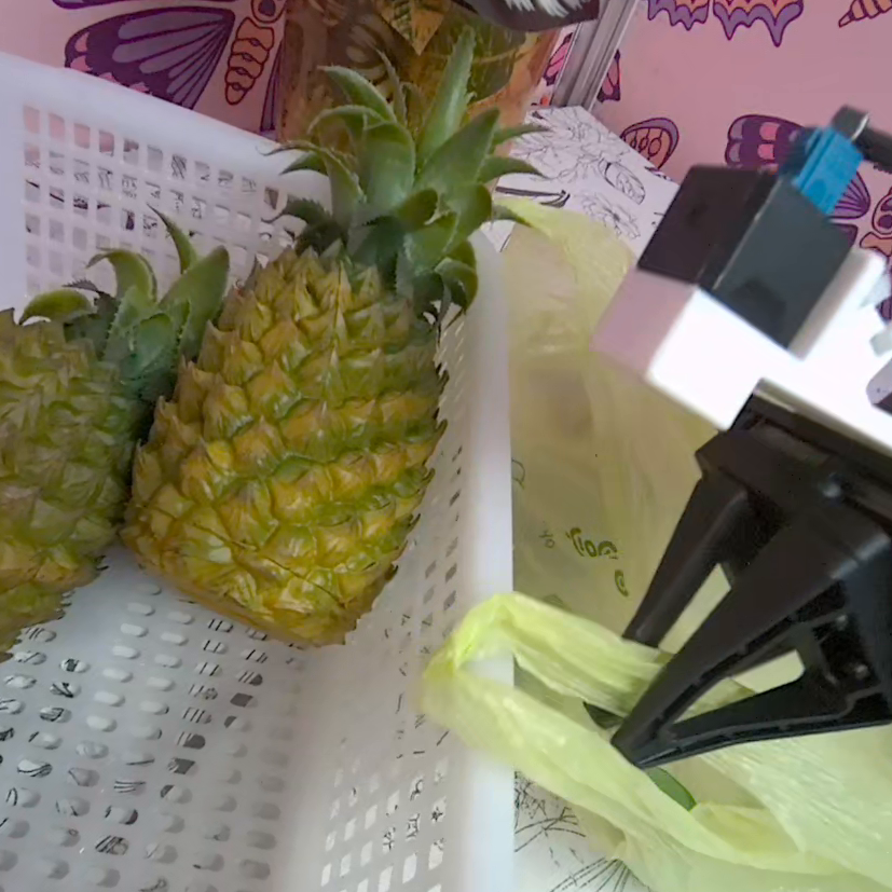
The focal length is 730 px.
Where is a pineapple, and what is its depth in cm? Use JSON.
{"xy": [283, 462], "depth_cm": 22.7}
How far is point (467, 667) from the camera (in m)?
0.20
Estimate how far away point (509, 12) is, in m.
0.28
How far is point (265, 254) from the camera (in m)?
0.35
